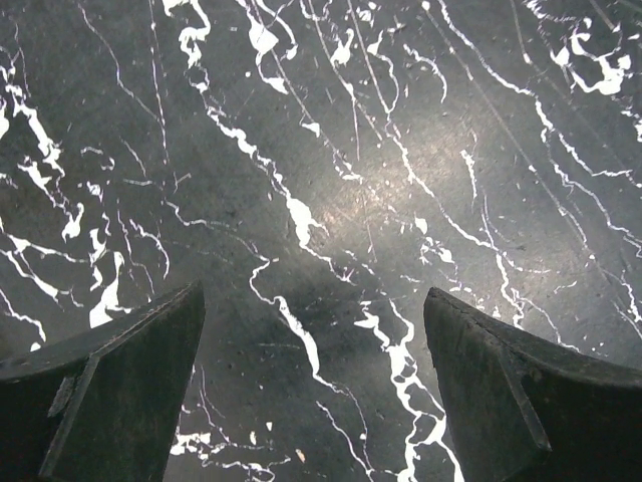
What distance separates the spot at <531, 183> from the camera (centimeters)? No need to be exact. Answer in JSON.
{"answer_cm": 22}
how far is the spot at <537, 192> from the spot at <475, 462> in real life
Measure in centimeters. No need to be exact. Answer in JSON.
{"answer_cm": 17}
Looking at this photo, what's the depth of the spot at <537, 192> (centimeters)? No need to be exact. Answer in JSON.
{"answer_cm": 22}
Quick one: the spot at <537, 59> or the spot at <475, 462>, which is farther out from the camera? Answer in JSON.
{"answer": "spot at <537, 59>"}
Depth estimate for the spot at <294, 289>, please. Measure in centimeters. No need to be exact. Answer in JSON.
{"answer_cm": 22}
Looking at this photo, is the spot at <419, 186> or the spot at <80, 461> farther from where the picture was taken? Answer in JSON.
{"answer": "spot at <419, 186>"}
